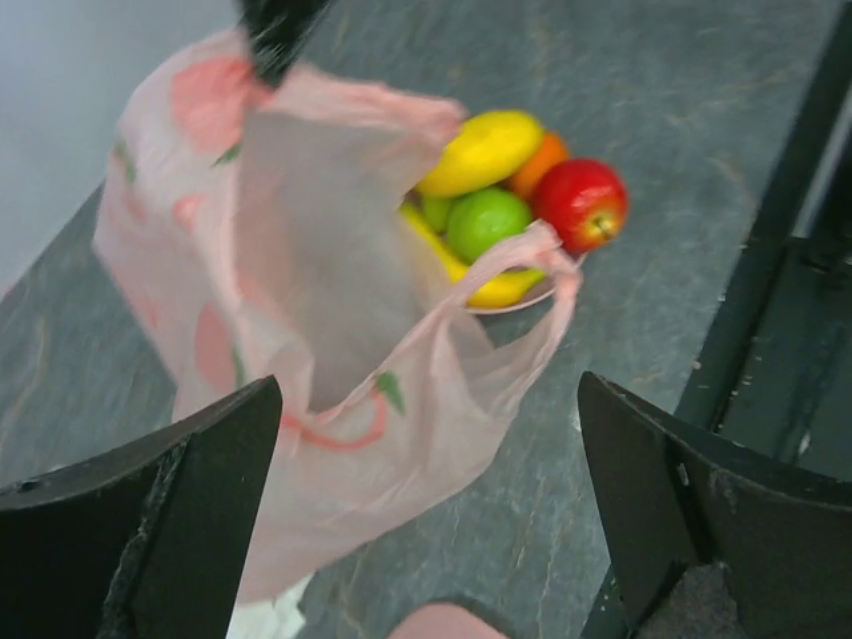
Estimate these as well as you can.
Prompt: how much left or right till im lined up with the yellow mango @ (x=498, y=140)
Response: 56 mm to the right

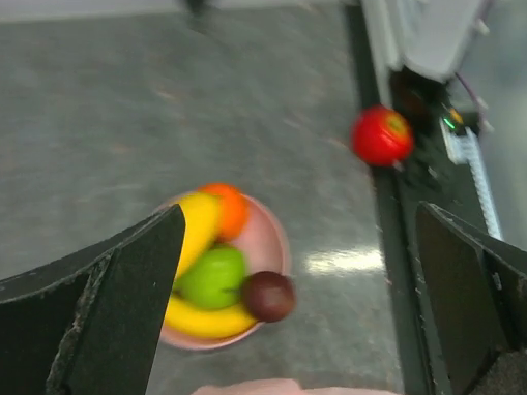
Prompt: how much left or right till im lined up with the pale-pink plastic bag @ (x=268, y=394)
Response: 34 mm to the left

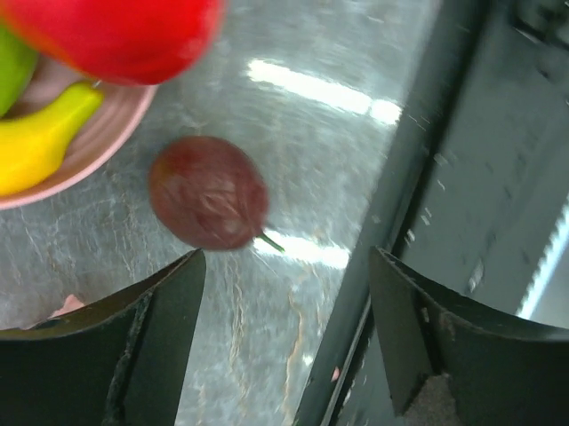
Prompt: how much left or right till im lined up with the banana @ (x=36, y=139)
Response: 113 mm to the left

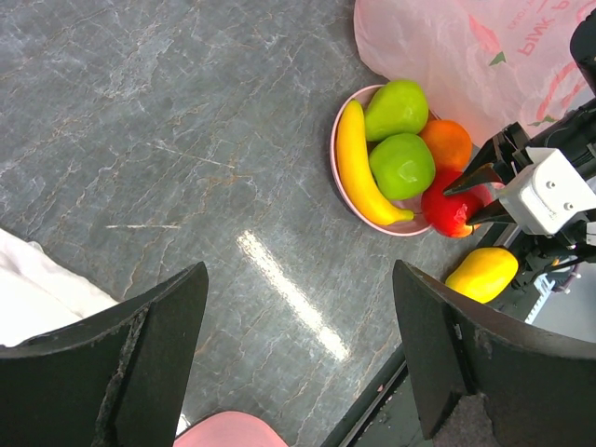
Prompt: how much left or right till im lined up with the pale-pink plastic bag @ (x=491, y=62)
Response: 215 mm to the right

